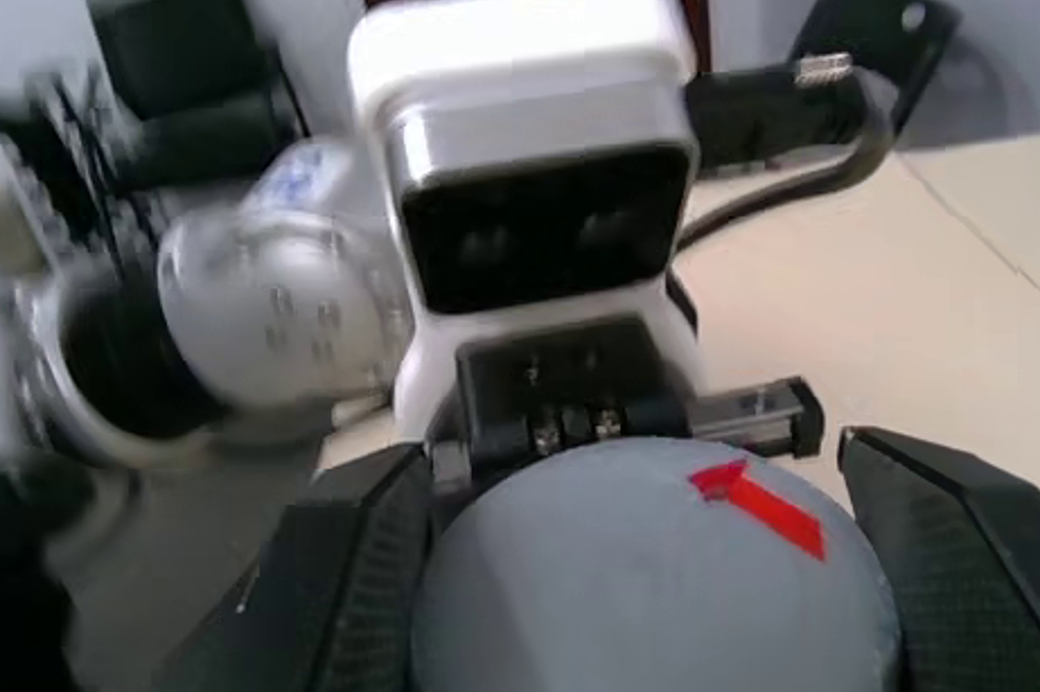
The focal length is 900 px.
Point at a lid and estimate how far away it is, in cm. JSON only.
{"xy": [650, 602], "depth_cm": 8.2}
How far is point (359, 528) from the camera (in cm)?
7.6
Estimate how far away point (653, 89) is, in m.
0.124
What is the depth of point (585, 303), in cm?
16.1
